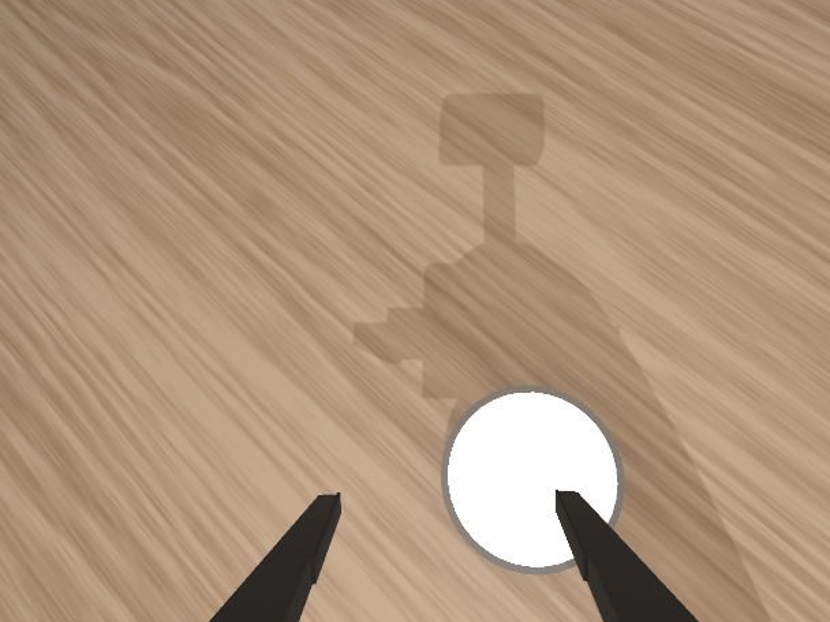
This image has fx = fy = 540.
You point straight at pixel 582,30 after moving 9.0cm to the right and 21.1cm up.
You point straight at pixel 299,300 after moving 8.8cm to the left and 4.0cm up.
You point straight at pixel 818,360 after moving 19.4cm to the right and 1.5cm up.
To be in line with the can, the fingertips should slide 3.7cm to the right.
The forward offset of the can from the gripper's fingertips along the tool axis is 8.2cm.
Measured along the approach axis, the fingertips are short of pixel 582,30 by 22.4cm.
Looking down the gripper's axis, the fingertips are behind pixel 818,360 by 12.2cm.
